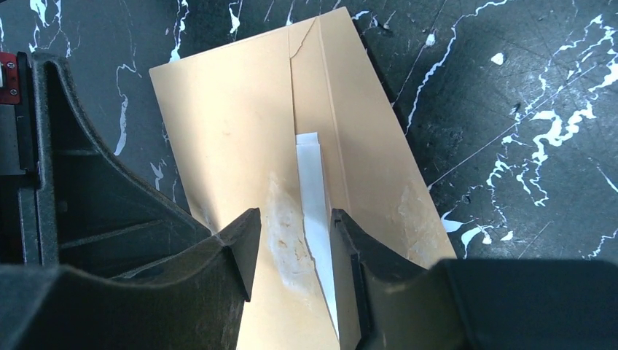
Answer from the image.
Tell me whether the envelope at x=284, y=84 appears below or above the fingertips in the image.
In the image, the envelope at x=284, y=84 is above the fingertips.
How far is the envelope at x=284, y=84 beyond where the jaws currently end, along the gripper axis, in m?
Around 0.055 m forward.
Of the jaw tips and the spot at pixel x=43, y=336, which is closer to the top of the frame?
The jaw tips are closer to the top edge than the spot at pixel x=43, y=336.
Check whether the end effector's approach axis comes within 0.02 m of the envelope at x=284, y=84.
no
